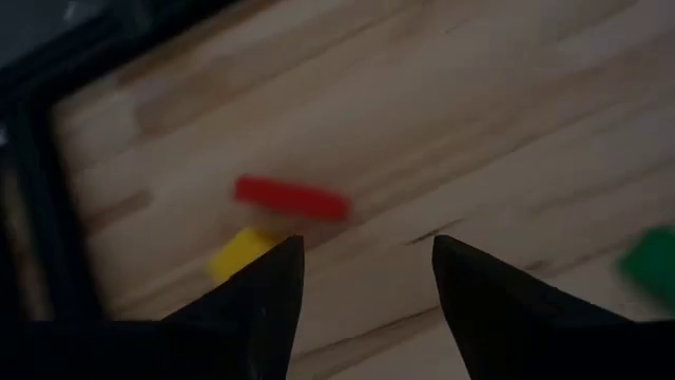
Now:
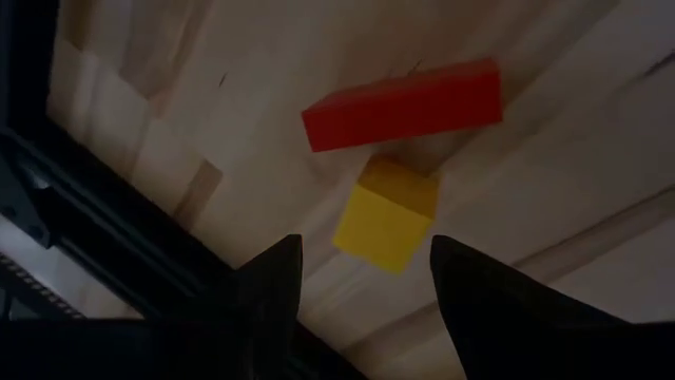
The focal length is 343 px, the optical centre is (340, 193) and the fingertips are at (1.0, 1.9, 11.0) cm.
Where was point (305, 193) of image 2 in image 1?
[204, 240]
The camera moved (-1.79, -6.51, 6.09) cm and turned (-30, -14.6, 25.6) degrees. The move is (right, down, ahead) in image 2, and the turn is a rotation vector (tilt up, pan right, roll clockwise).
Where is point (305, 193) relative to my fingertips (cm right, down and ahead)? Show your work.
Match in image 1: (204, 240)
Lens distortion: small
Without the rotation = (204, 240) rotated by (30, 14.6, -25.6) degrees = (287, 97)
Parallax in y = 97 − 193 = -96 px
Pixels from centre = 97 − 193 = -96 px
Depth = (focal length × move down − pixels from centre × move ahead) / parallax = (343 × (-6.51) − (-96) × 6.09) / (-96) = (-2232.93 − (-584.64)) / (-96) = -1648.29 / (-96) = 17.2 cm
Right of the camera = (x − centre x) × depth / focal length = (305 − 340) × 17.2 / 343 = -1.8 cm
Down from the camera = (y − centre y) × depth / focal length = (193 − 193) × 17.2 / 343 = 0.0 cm
Offset = (right, down, depth) − fingertips = (-1.8, 0.0, 17.2) − (1.0, 1.9, 11.0) = (-2.8, -1.9, 6.2) cm
Between the fingers? no
